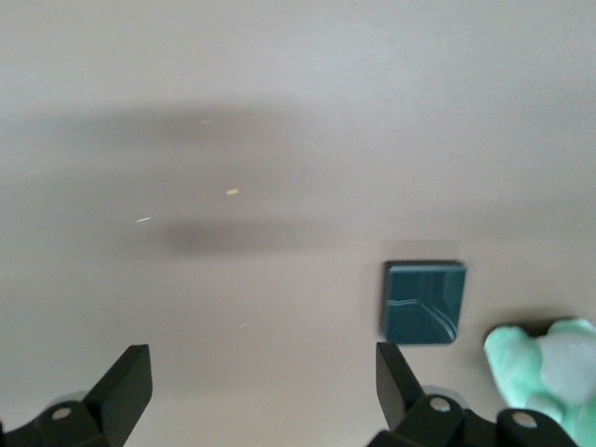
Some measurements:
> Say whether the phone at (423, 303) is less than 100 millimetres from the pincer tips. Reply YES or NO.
NO
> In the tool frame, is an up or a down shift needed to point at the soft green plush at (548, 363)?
down
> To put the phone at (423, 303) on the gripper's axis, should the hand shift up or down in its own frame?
down
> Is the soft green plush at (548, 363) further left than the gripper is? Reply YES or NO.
NO
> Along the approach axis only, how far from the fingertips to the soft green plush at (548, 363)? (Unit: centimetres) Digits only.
14.2
